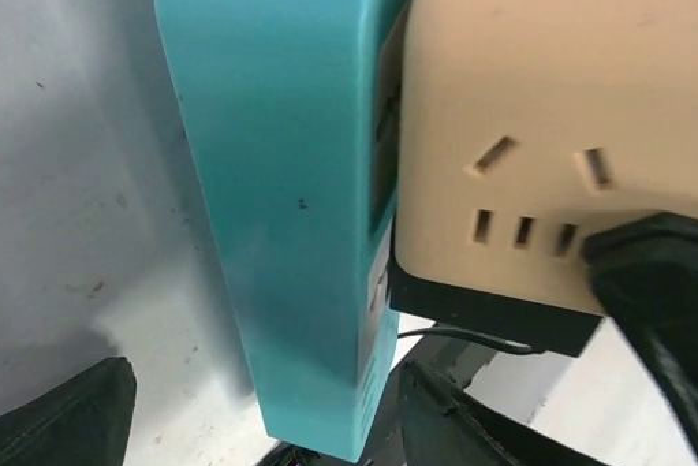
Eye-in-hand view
Q1. How far should the hand move laterally to line up with the teal power strip at [295, 200]? Give it in cm.
A1. right 0.7 cm

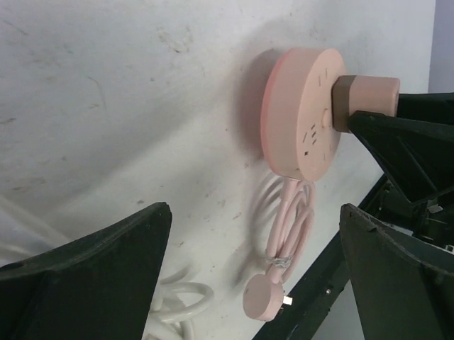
Q2. How far should the hand move laterally to line up with the socket?
[1] left 3.1 cm [2] right 3.1 cm
A2. [2] right 3.1 cm

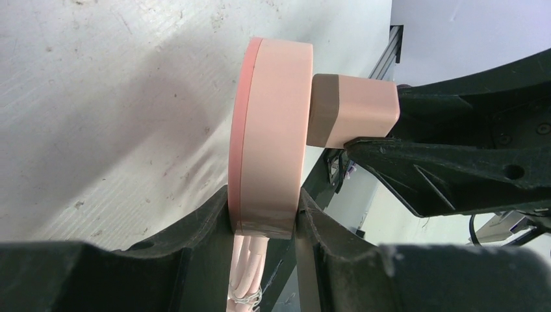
Q3. How far should the hand move laterally to line up with the round pink socket at [273, 117]? Give it in cm.
A3. right 0.5 cm

